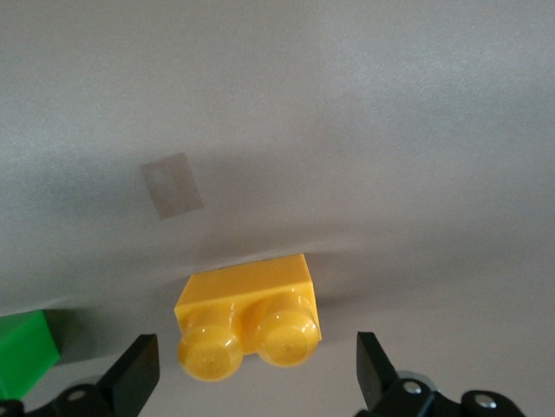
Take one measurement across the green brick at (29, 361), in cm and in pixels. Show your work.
Physical span: about 4.0 cm
Opposite edges: (29, 312), (29, 390)
Apparent span = 390 - 312 = 78 px
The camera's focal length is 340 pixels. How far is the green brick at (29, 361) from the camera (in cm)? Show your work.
Distance = focal length * physical span / apparent span = 340 * 4.0 / 78 = 17.4 cm
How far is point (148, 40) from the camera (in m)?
0.158
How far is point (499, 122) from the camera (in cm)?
17.6
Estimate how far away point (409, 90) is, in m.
0.170
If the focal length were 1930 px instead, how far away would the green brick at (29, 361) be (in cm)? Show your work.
Distance = focal length * physical span / apparent span = 1930 * 4.0 / 78 = 99.0 cm
